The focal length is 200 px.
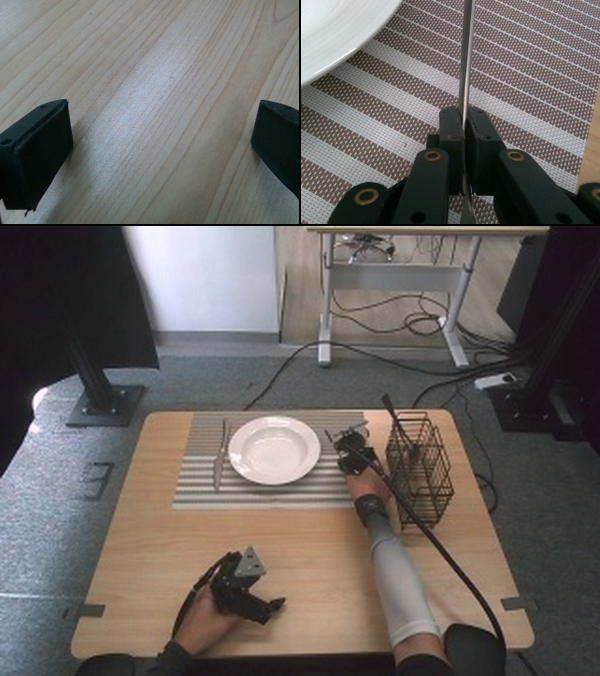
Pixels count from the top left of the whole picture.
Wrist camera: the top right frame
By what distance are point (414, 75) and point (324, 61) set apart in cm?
5.2

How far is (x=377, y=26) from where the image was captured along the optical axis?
89 millimetres

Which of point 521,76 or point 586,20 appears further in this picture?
point 586,20

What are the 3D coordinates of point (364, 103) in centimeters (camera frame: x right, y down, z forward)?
(-4.9, -0.5, 11.3)

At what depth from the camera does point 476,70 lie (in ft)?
0.427

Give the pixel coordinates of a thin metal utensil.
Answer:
(466, 56)

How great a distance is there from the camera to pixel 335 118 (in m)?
0.108

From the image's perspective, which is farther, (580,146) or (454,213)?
(580,146)

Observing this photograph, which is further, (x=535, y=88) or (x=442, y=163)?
(x=535, y=88)

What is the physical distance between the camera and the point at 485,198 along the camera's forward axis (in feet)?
0.285

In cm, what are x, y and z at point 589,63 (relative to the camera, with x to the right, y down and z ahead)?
(9.6, -3.4, 14.4)

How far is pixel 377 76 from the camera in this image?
0.393ft

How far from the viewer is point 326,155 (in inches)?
3.99

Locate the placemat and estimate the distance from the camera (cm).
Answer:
(525, 70), 13.5 cm

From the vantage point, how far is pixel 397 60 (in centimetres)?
12.5

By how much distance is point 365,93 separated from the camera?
0.116 metres

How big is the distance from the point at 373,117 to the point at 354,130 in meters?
0.012

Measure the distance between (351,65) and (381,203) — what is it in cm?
9.5

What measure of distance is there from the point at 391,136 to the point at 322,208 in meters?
0.046
